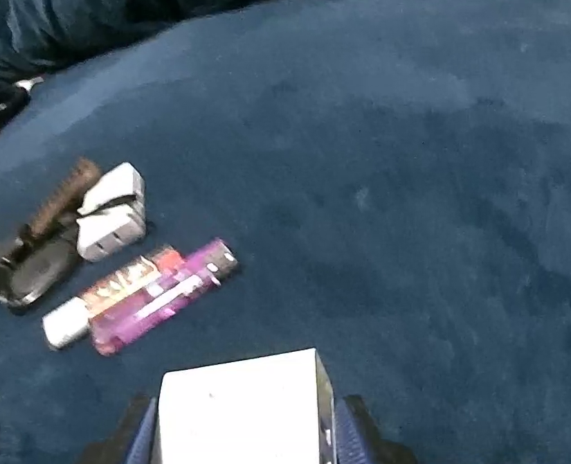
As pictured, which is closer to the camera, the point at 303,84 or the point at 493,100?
the point at 493,100

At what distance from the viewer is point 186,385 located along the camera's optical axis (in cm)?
10.7

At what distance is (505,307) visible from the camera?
15.0cm

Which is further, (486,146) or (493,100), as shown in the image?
(493,100)

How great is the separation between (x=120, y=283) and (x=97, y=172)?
104 mm

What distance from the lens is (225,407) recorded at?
3.94 inches

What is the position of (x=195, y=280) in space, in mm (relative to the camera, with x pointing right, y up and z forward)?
(-41, -22, 191)

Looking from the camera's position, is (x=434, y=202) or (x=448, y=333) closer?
(x=448, y=333)

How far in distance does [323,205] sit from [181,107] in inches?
7.94

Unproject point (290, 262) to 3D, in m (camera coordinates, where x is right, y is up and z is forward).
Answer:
(0.002, -0.014, 0.192)

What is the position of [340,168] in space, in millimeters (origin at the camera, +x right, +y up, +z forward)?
(31, 36, 236)

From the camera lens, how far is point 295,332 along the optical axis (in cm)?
16.4

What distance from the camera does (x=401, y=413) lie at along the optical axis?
0.13 meters

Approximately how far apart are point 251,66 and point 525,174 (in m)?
0.28

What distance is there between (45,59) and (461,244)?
74.7cm

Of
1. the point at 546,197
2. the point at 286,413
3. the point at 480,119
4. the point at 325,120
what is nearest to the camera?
the point at 286,413

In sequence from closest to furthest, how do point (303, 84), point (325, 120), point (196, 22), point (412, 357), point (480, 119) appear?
point (412, 357) → point (480, 119) → point (325, 120) → point (303, 84) → point (196, 22)

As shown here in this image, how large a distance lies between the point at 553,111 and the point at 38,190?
0.40m

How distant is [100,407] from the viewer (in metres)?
0.16

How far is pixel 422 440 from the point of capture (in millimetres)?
121

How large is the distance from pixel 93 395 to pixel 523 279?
7.53 inches

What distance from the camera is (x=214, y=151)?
0.28 m

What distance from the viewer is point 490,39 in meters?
0.35
